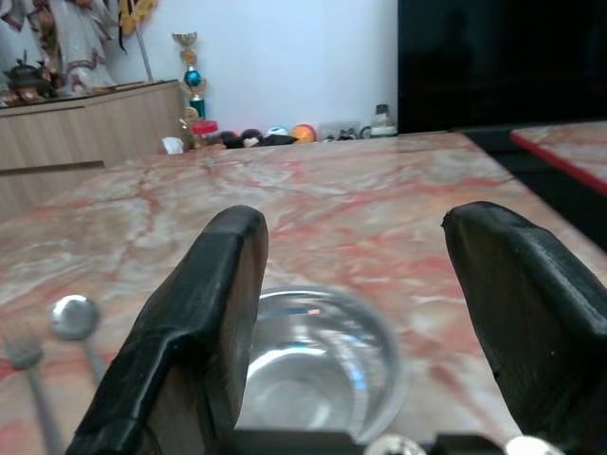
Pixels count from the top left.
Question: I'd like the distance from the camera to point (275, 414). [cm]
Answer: I'd estimate 24.2 cm.

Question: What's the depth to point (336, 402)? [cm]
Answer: Roughly 24.3 cm.

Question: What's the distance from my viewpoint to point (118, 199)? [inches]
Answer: Somewhere near 27.6 in.

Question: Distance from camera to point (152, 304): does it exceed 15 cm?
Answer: No

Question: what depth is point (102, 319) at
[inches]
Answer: The camera is 13.9 in from point (102, 319).

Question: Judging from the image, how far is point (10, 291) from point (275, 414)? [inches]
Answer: About 14.3 in.

